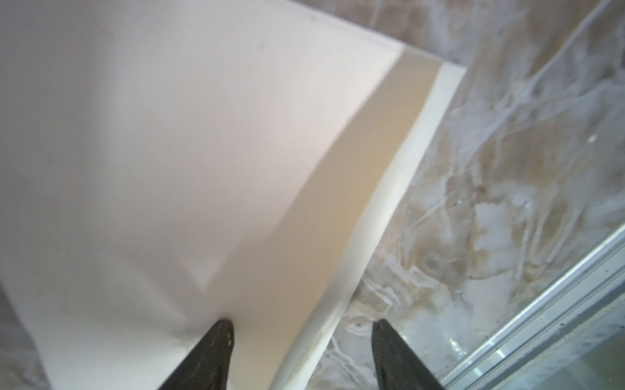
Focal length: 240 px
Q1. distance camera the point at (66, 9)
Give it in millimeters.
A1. 41

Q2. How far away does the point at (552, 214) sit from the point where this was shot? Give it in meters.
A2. 0.105

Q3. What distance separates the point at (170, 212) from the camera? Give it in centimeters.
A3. 6.5

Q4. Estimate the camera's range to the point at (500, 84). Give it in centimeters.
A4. 6.9

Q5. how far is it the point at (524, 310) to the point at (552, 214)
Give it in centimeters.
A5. 7.7

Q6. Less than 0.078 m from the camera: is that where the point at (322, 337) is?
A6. no

